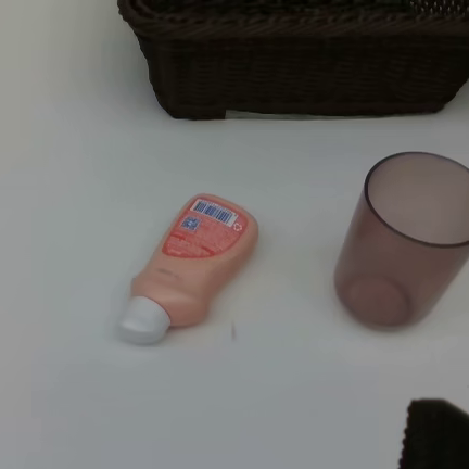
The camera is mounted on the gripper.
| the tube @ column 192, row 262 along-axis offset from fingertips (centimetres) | 28 |
